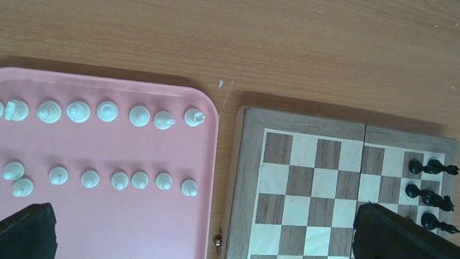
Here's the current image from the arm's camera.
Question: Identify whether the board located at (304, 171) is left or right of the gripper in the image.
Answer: right

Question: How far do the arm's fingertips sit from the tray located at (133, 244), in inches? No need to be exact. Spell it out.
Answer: ten inches

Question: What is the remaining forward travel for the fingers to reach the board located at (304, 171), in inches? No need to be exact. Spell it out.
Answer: eight inches

